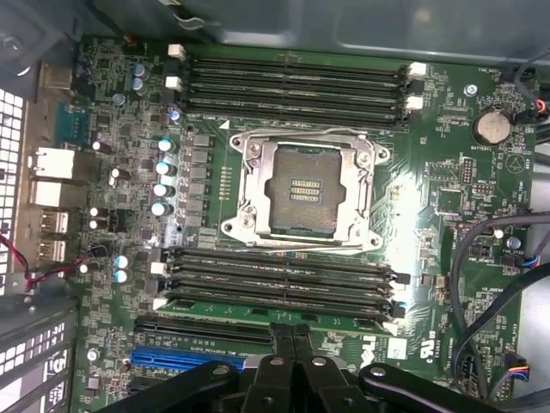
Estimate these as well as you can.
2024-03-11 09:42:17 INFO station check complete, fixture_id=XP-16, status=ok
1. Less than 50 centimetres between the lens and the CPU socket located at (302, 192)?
yes
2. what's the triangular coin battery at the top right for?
the coin battery is round, not triangular
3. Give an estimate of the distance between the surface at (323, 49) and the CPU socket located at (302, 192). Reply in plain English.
The estimated distance from the CPU socket located at (302, 192) to the surface at (323, 49) is 9.4 centimetres.
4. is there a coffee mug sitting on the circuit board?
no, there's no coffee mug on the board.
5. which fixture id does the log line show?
the log line shows fixture id XP-16.
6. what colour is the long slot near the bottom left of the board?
blue
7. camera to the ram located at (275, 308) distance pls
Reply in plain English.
The distance between the lens and the ram located at (275, 308) is 21.4 centimetres.
